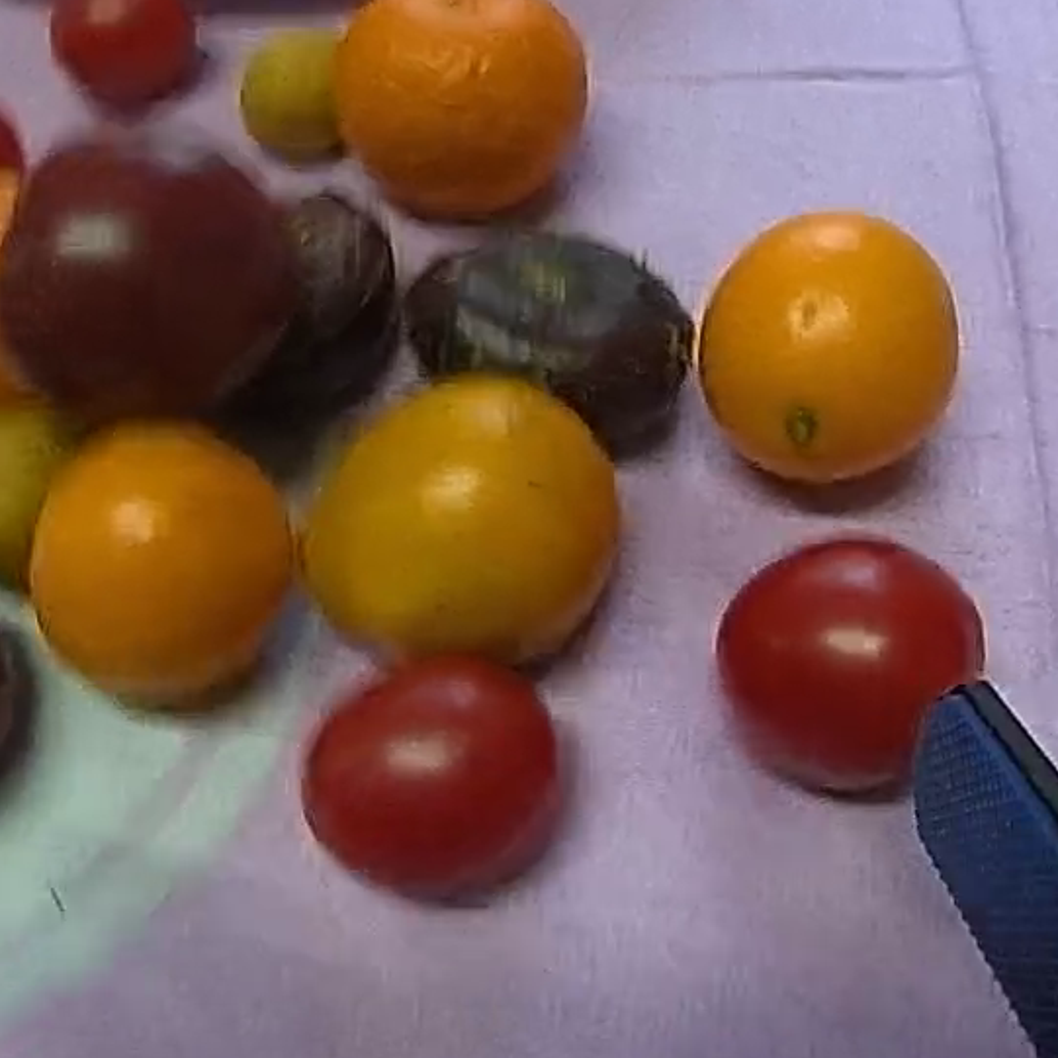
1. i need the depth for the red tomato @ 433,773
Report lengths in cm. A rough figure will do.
about 13 cm
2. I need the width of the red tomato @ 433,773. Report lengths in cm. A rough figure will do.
about 3 cm
